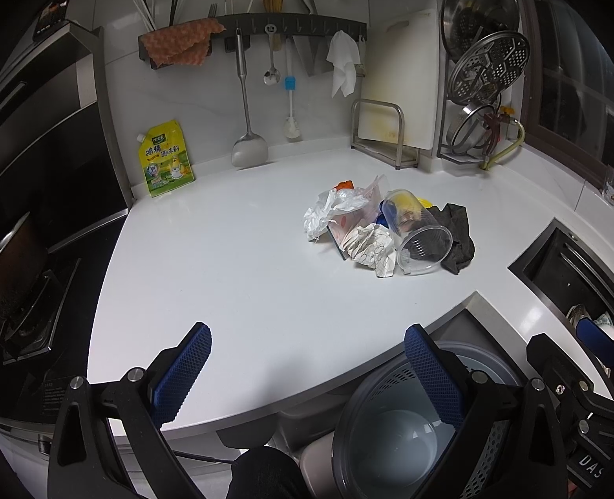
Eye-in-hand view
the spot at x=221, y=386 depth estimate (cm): 17.9
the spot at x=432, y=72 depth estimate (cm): 37.7
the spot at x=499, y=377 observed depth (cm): 21.8
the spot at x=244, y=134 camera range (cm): 57.5
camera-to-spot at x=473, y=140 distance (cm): 50.5
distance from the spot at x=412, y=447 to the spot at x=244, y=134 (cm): 82.6
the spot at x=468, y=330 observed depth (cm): 29.4
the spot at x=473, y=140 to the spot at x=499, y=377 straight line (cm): 59.6
